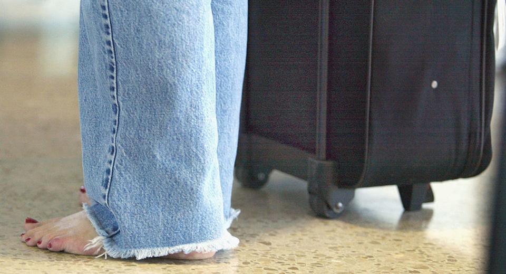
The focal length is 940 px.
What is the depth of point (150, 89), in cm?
94.1
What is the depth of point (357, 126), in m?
1.131
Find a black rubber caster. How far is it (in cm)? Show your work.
Pixel: (252, 176)
Edge pixels: (234, 173), (268, 178)
Apparent span = √((268 − 234)² + (178 − 173)²) = 34 px
Real span ≈ 5.0 cm
Depth = focal length × real span / apparent span = 940 × 5.0 / 34 = 138.2 cm
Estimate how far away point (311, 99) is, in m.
1.176
